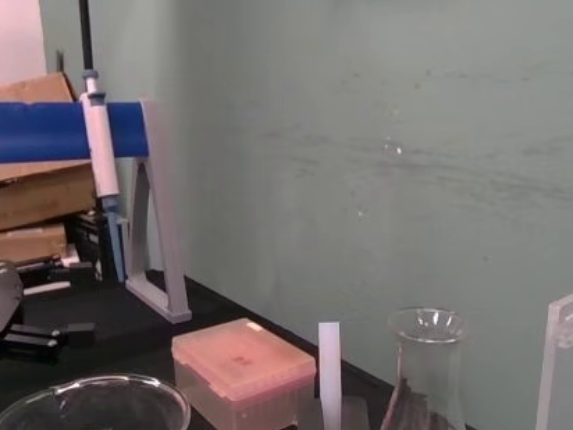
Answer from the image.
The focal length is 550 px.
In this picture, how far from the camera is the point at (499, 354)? 0.746 metres
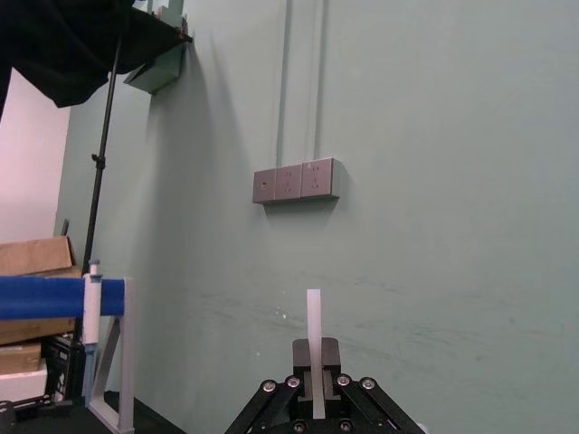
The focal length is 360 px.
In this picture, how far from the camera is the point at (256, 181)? 0.991 metres
